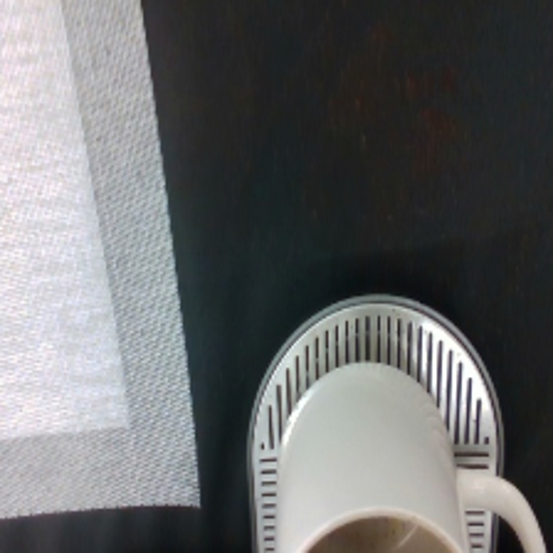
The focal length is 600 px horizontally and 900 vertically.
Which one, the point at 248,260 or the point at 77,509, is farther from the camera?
the point at 77,509

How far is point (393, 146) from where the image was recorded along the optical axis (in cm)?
33.1

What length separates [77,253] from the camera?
0.36m

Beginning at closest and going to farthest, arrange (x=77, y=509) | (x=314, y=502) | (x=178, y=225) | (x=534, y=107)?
(x=314, y=502), (x=534, y=107), (x=178, y=225), (x=77, y=509)

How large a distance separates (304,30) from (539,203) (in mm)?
143

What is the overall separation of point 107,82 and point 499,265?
22.8cm

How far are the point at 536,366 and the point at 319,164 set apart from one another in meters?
0.15

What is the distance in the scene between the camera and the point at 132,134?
0.34 m

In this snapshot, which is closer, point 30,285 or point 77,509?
point 30,285

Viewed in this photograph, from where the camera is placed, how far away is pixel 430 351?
0.34 meters

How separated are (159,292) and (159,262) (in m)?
0.01

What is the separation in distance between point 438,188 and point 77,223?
206 mm

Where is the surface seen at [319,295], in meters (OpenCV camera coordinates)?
(0.020, 0.007, 0.357)

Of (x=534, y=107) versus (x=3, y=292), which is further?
(x=3, y=292)

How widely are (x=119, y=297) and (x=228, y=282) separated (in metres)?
0.07

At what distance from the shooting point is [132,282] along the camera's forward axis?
36.3 cm

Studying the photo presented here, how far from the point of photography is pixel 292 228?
34.6cm

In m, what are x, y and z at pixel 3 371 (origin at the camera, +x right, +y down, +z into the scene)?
(-0.177, 0.039, 0.385)

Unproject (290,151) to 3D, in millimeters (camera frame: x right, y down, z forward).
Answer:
(3, -46, 334)

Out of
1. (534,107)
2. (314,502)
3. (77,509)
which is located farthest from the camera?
(77,509)

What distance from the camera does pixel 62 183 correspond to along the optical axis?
34.8cm

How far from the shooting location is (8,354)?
1.251ft

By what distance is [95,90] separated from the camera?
331 millimetres
